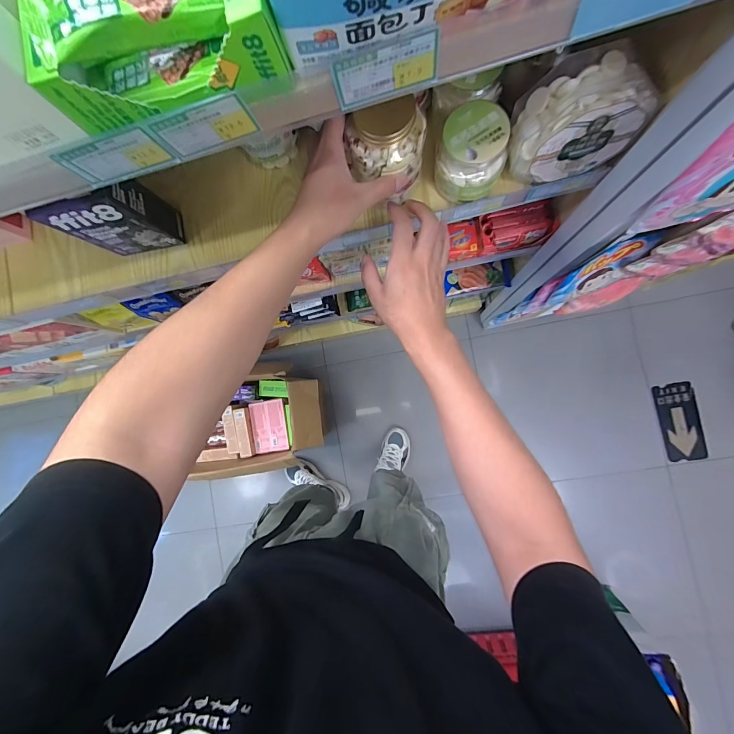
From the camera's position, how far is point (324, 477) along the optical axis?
145.7 cm

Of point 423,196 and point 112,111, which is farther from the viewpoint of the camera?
point 423,196

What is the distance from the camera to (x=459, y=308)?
1297mm

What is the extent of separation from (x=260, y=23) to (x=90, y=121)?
0.462ft

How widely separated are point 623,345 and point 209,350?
168.5 centimetres

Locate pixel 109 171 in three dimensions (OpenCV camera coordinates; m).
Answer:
(-0.209, -0.159, 0.287)

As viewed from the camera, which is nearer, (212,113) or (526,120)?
(212,113)

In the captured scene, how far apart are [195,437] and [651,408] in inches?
64.99

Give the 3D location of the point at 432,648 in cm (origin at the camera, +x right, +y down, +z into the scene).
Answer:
(5.5, 23.5, 29.4)

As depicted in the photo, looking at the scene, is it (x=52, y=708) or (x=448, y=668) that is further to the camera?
(x=448, y=668)

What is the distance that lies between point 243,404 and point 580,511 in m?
1.694

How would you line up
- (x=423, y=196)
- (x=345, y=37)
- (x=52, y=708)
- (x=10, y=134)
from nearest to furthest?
1. (x=52, y=708)
2. (x=345, y=37)
3. (x=10, y=134)
4. (x=423, y=196)

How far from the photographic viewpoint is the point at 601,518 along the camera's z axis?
1651 millimetres

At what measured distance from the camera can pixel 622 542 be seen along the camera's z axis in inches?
61.22

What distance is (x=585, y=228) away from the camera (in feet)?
1.749

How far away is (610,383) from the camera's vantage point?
1553 millimetres

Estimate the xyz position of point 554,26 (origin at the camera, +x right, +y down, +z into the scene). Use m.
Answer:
(0.128, -0.232, 0.240)

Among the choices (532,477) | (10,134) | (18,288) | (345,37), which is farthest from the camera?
(18,288)

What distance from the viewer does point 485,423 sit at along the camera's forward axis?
0.373 m

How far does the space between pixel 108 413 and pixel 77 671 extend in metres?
0.140

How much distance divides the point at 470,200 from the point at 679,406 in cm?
141.9

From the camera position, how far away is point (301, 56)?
0.232 meters

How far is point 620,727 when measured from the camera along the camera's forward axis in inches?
8.24
